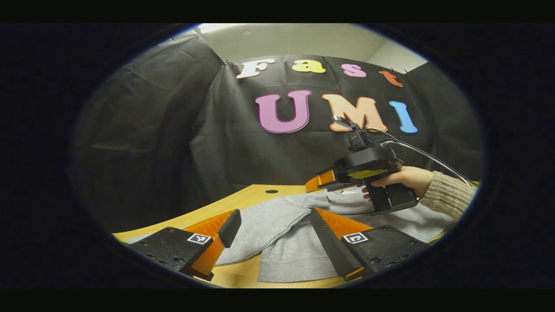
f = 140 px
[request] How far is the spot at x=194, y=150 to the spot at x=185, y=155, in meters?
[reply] 0.06 meters.
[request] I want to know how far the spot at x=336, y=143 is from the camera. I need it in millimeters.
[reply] 634 millimeters.
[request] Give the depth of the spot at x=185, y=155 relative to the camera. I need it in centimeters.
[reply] 61 centimeters.
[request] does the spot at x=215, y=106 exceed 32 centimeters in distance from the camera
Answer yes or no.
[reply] Yes.
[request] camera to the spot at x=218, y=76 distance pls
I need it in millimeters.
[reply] 694 millimeters.
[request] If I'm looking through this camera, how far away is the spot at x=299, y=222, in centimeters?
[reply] 21 centimeters.
